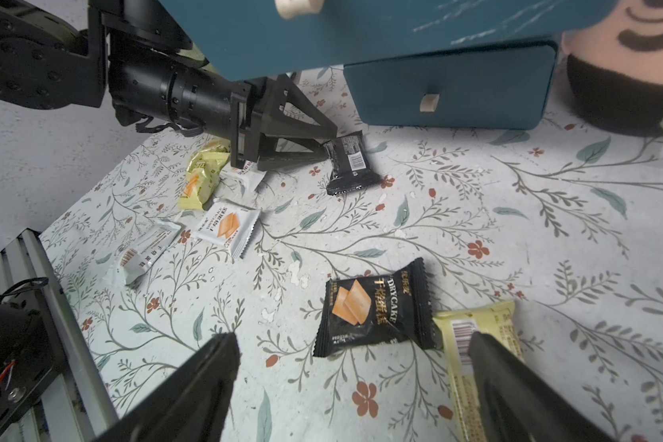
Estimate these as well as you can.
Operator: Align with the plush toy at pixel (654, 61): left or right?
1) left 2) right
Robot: 2
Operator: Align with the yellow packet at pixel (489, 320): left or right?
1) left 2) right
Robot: 2
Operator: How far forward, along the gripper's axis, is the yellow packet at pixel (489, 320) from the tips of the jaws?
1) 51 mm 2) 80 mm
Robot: 1
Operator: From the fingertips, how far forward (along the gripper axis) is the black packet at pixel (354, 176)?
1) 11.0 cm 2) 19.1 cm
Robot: 2
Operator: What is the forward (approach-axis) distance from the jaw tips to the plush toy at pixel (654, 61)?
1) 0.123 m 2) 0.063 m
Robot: 1
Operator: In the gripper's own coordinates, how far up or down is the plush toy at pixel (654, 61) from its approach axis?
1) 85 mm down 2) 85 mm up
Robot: 2
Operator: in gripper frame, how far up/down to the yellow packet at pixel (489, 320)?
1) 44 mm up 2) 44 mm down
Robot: 2
